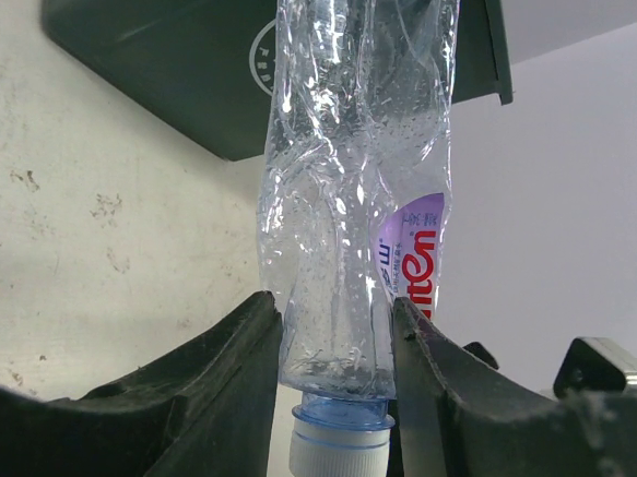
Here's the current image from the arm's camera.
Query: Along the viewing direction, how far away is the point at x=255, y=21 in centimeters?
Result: About 37.6 centimeters
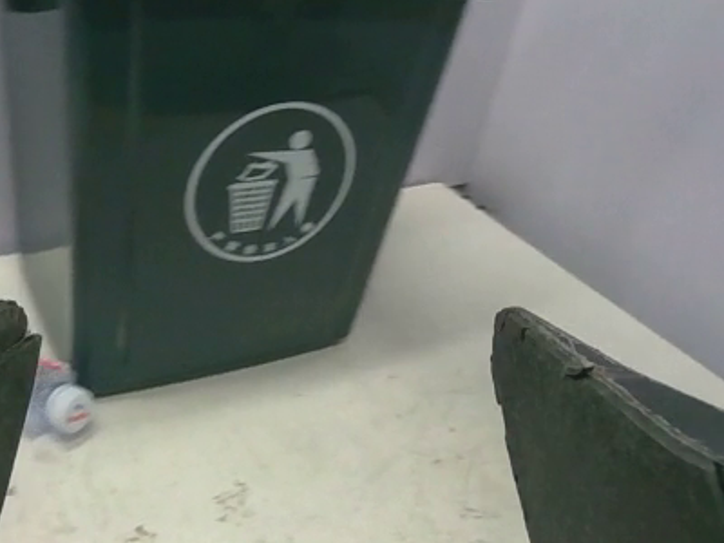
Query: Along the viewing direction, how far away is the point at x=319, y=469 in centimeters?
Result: About 59.7 centimeters
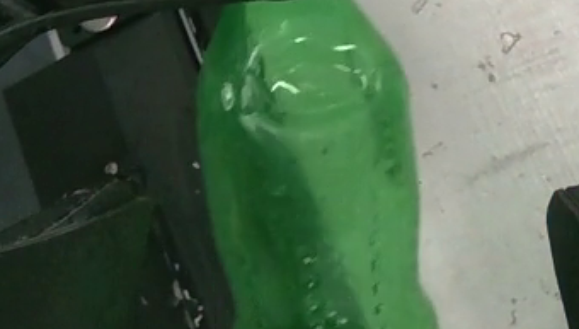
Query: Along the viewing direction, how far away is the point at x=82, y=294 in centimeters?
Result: About 12.3 centimeters
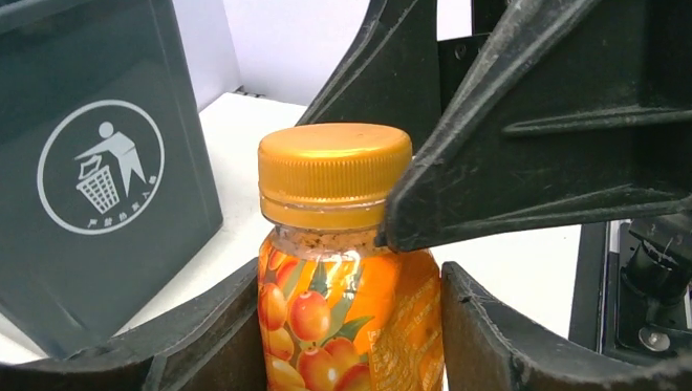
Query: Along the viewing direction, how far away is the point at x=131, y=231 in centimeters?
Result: About 48.8 centimeters
